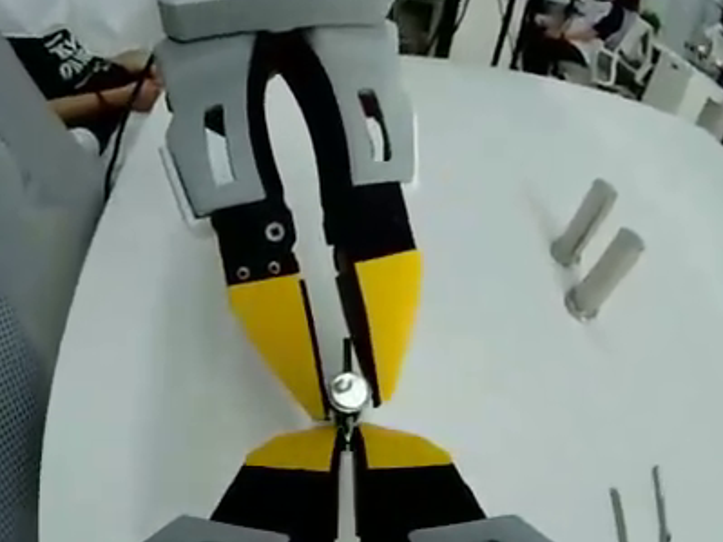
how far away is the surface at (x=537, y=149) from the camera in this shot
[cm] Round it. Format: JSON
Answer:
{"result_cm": 36}
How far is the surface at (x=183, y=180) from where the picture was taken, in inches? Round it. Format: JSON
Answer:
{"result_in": 4}
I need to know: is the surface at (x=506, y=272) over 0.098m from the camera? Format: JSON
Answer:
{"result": true}
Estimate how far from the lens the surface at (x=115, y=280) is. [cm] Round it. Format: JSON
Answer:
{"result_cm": 20}
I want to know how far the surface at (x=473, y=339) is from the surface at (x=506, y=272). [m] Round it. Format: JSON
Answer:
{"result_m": 0.06}
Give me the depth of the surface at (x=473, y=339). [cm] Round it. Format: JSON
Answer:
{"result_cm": 21}
